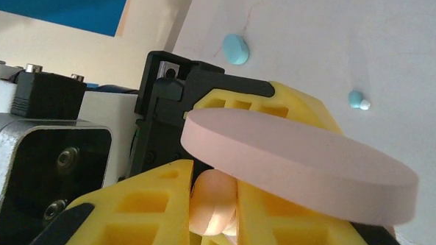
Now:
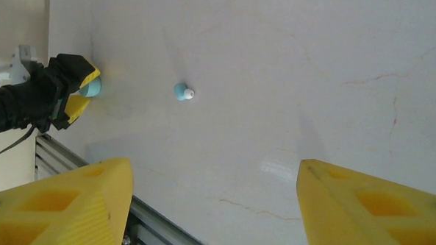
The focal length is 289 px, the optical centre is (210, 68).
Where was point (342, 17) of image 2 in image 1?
out of view
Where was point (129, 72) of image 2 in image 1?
[288, 56]
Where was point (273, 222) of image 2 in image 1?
out of view
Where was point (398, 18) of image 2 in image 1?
out of view
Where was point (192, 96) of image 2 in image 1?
[368, 108]
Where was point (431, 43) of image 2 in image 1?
out of view
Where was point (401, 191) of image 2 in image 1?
on the gripper
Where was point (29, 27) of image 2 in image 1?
out of view
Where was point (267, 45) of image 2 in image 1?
out of view
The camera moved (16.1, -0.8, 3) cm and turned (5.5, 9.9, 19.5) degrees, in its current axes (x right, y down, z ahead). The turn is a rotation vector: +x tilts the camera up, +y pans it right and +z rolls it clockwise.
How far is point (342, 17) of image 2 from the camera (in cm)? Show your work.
Same point in image 1: out of view, so can't triangulate
Depth by eye ≈ 23.6 cm
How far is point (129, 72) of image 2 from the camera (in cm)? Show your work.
Same point in image 1: (288, 56)
Lens distortion: small
Corrected for the turn = (288, 56) rotated by (-5.5, -9.9, -19.5) degrees = (234, 67)
Disparity in x = 234 - 129 = 105 px
Pixels from centre = 234 - 210 = 24 px
Depth = (focal length · move right - pixels from centre · move ahead) / disparity = (289 · 16.1 - 24 · 3) / 105 = (4652.9 - 72) / 105 = 4580.9 / 105 = 43.6 cm
